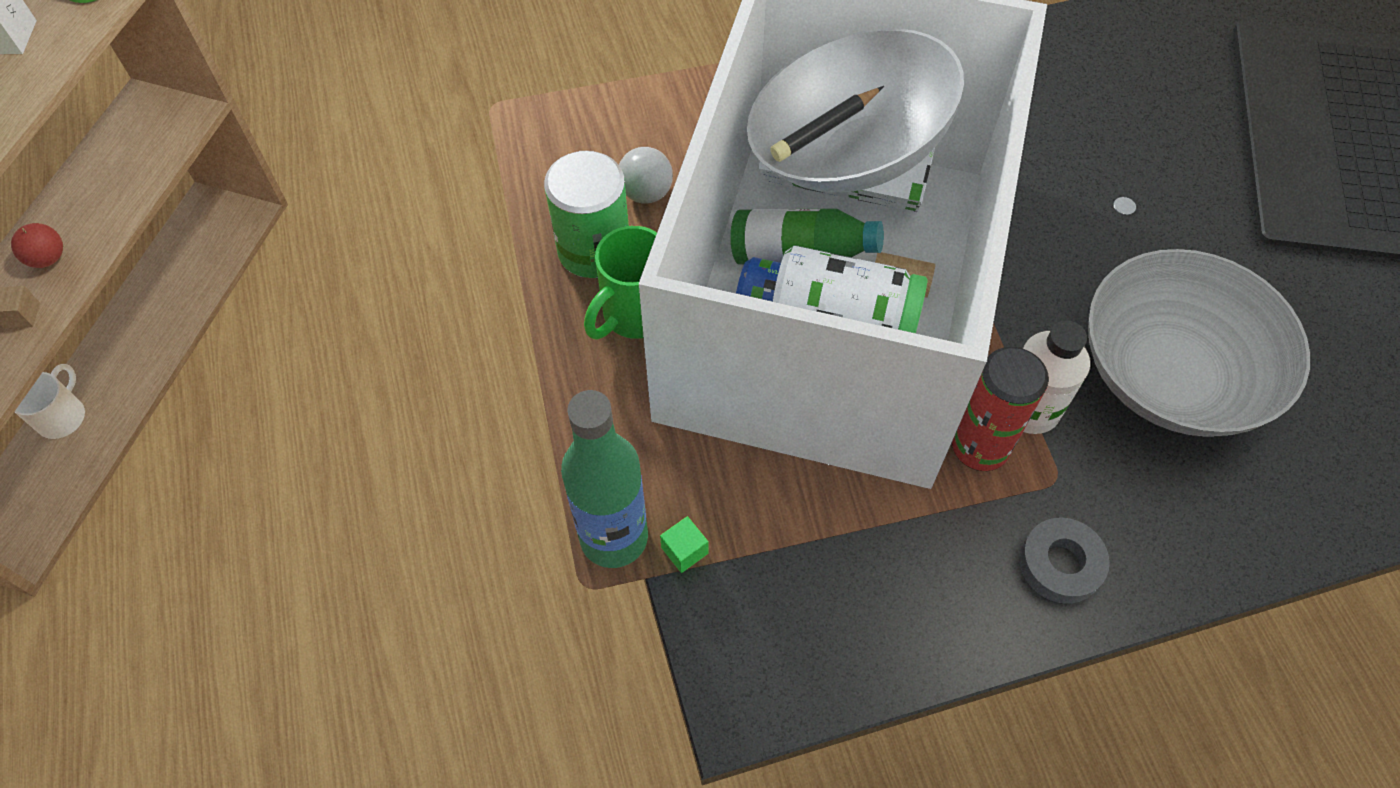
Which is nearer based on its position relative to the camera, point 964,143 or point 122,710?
point 964,143

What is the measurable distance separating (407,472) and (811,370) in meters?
1.199

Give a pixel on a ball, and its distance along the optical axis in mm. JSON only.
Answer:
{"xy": [646, 174], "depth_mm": 1090}

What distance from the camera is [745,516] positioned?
3.164ft

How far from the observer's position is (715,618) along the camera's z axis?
92.1 cm

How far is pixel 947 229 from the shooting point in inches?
43.89

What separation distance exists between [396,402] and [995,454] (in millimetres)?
1286

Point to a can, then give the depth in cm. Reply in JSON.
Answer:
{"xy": [584, 207], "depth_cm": 99.5}

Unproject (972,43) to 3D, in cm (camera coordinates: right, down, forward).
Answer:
(25.1, -32.3, 100.9)

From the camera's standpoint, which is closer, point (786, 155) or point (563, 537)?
point (786, 155)

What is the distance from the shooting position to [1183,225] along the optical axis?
112.1cm

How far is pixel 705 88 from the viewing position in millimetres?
1216

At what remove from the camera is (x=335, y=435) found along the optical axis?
1.926m

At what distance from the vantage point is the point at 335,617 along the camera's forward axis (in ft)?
5.790

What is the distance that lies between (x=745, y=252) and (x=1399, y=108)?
0.743 meters

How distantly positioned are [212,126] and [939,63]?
1413 millimetres

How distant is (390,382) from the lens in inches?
77.90

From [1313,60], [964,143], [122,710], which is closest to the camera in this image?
[964,143]

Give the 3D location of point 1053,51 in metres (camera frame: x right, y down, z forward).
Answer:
(0.401, -0.389, 1.243)
